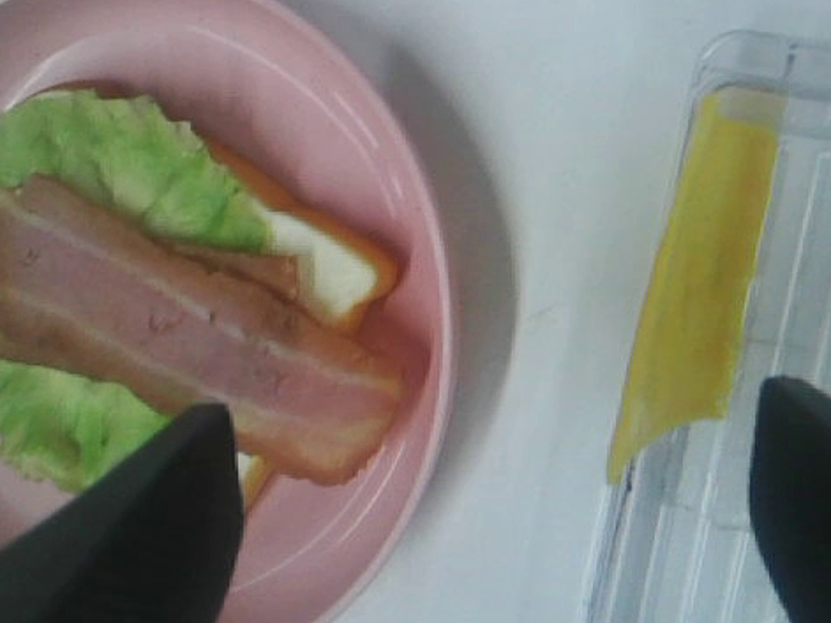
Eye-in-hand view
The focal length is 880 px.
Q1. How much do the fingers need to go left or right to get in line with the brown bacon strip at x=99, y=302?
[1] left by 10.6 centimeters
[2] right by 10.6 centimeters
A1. [1]

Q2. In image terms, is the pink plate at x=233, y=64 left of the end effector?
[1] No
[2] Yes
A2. [2]

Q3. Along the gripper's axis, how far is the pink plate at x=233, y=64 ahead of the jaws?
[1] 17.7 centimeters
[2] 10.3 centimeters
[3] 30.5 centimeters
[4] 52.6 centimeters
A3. [1]

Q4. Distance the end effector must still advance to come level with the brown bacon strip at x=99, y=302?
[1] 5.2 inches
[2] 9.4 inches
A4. [1]

